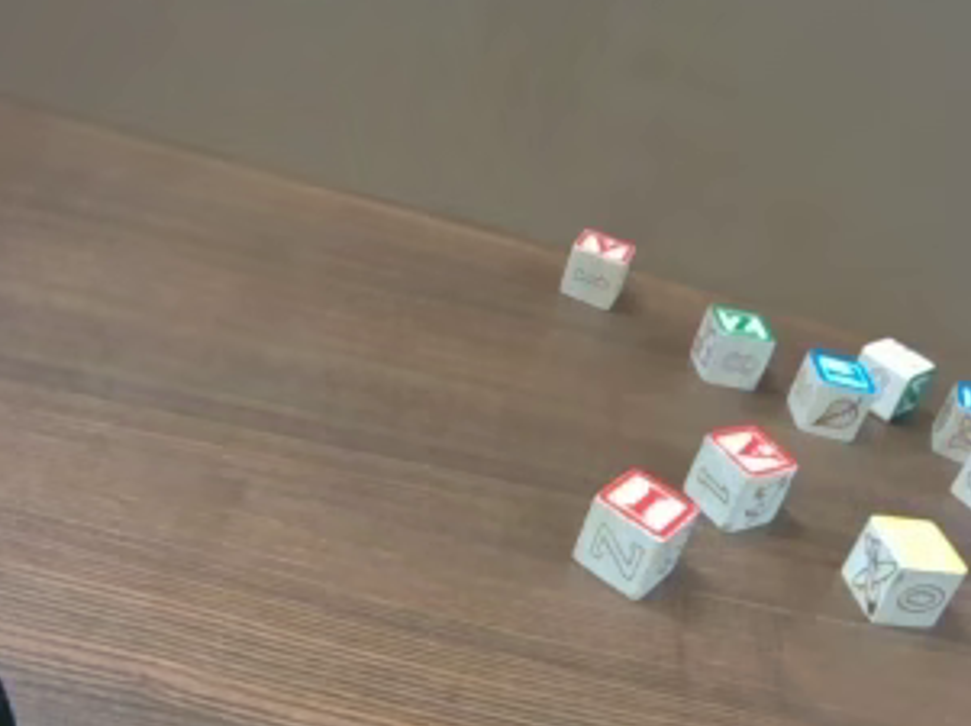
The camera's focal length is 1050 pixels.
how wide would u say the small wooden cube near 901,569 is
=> 4 cm
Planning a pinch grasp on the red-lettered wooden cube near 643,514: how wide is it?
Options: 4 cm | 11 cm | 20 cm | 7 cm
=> 4 cm
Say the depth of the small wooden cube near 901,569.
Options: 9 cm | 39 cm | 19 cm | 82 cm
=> 39 cm
